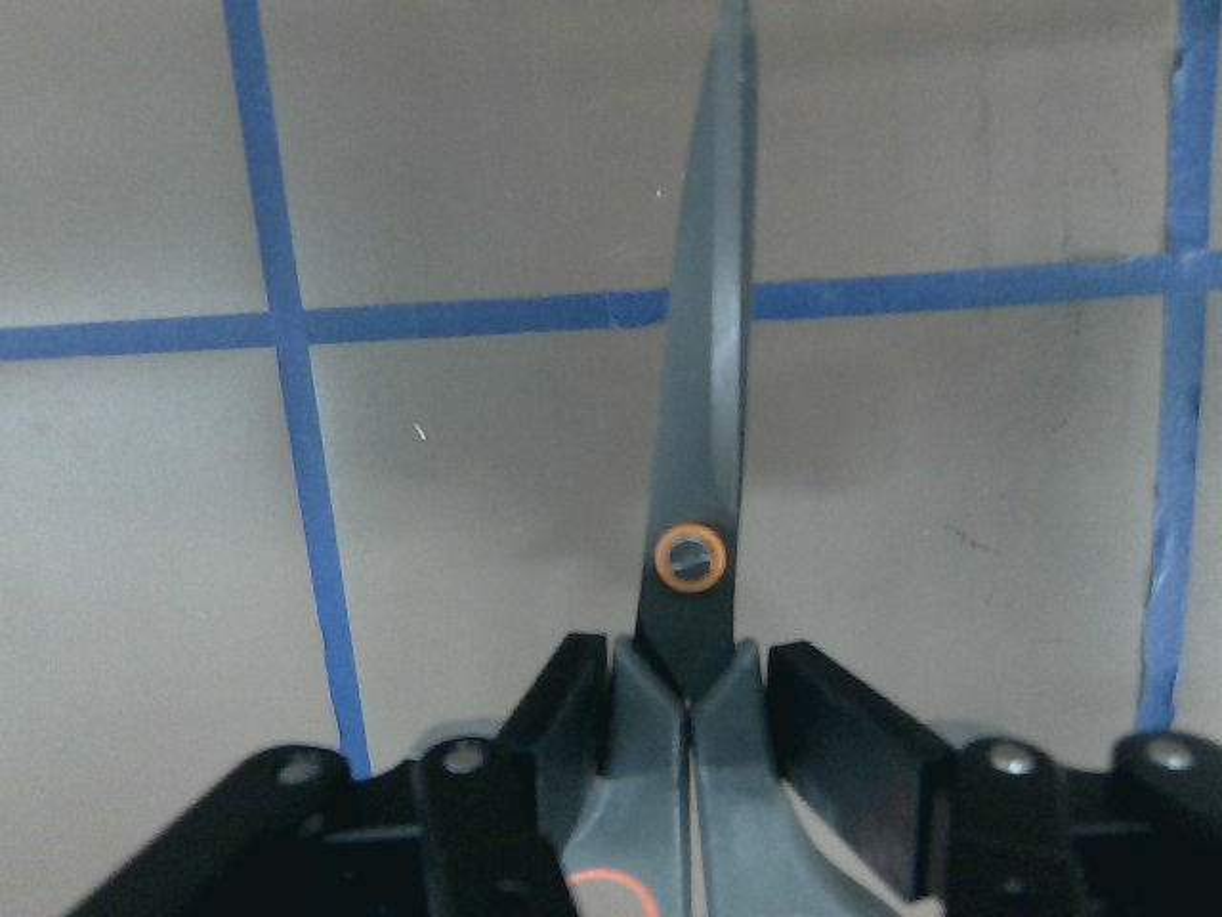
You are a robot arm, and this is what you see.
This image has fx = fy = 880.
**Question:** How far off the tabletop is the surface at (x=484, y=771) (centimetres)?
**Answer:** about 14.4 centimeters

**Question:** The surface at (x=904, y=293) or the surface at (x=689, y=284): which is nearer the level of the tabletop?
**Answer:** the surface at (x=904, y=293)

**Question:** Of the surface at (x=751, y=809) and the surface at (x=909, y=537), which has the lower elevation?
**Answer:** the surface at (x=909, y=537)

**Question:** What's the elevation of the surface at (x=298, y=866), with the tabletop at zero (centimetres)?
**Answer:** about 15.1 centimeters

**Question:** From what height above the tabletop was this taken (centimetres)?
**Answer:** about 23.2 centimeters

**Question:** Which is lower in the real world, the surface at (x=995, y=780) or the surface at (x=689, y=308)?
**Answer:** the surface at (x=689, y=308)

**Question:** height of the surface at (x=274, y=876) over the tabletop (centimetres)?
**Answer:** about 15.5 centimeters

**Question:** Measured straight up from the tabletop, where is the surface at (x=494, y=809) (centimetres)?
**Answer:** about 15.1 centimeters

